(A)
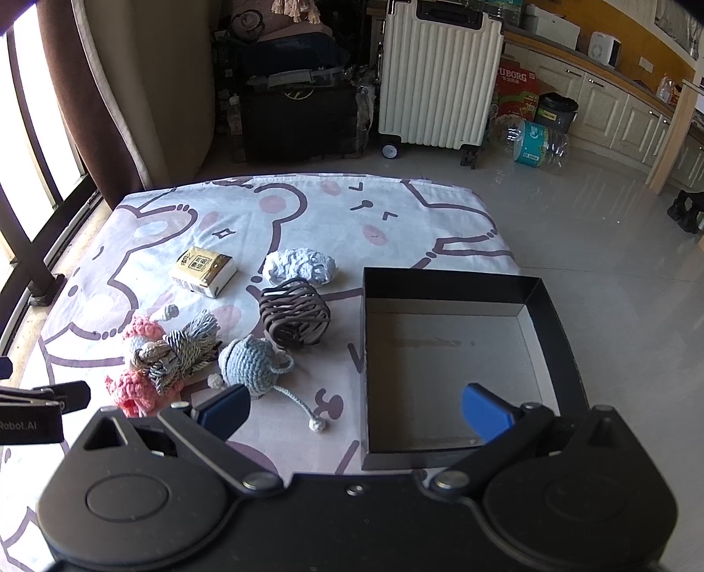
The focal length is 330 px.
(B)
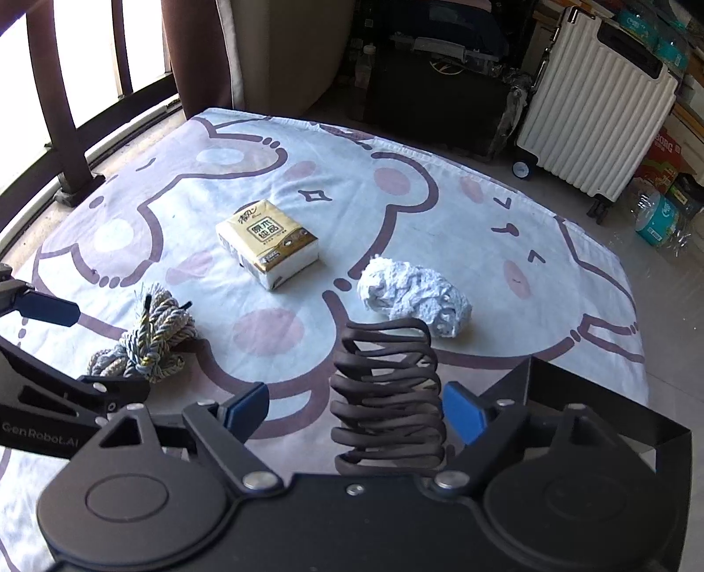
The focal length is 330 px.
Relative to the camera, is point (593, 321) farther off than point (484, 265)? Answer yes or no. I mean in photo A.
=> Yes.
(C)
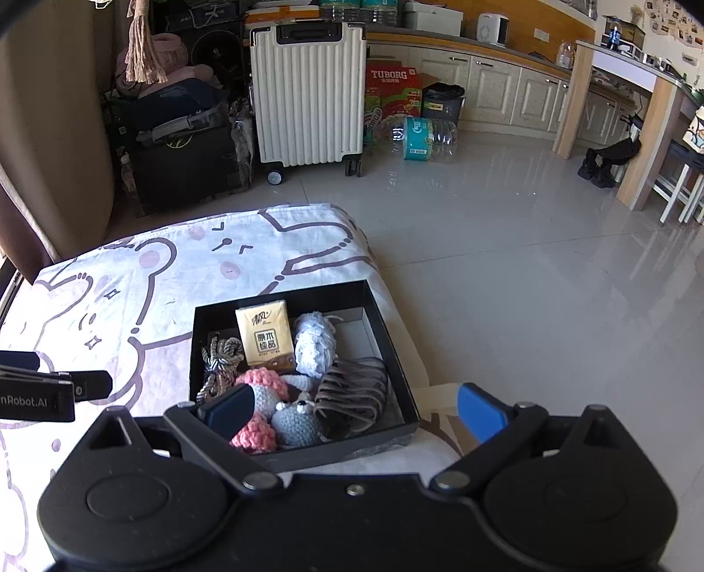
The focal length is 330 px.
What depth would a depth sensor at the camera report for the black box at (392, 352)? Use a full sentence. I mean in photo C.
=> The black box at (392, 352) lies at roughly 305 millimetres from the camera.
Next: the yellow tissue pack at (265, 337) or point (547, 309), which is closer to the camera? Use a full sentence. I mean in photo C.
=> Comparing the yellow tissue pack at (265, 337) and point (547, 309), the smaller distance from the camera belongs to the yellow tissue pack at (265, 337).
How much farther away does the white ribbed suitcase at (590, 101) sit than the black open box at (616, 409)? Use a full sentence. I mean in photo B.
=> Along the optical axis, the white ribbed suitcase at (590, 101) is offset behind the black open box at (616, 409) by 368 millimetres.
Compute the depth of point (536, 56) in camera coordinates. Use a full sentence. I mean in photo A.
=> Point (536, 56) appears at a camera distance of 995 millimetres.
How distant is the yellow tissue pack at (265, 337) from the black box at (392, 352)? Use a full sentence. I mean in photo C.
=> The actual distance between the black box at (392, 352) and the yellow tissue pack at (265, 337) is close to 131 millimetres.
